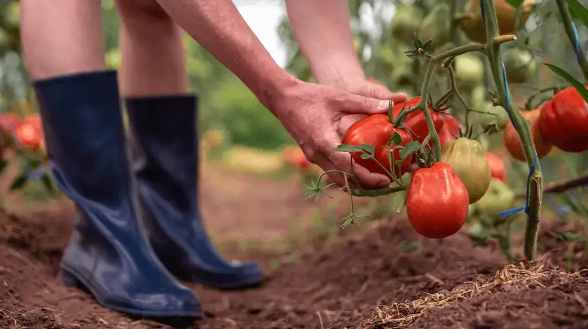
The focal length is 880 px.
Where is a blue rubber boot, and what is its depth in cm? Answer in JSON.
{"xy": [104, 201], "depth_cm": 117.1}
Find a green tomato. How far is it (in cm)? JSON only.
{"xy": [468, 165], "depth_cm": 97.2}
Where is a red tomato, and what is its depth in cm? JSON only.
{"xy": [437, 201], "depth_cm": 92.7}
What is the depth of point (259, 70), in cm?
106.5
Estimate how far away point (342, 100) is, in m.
1.04
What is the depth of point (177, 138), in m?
1.38
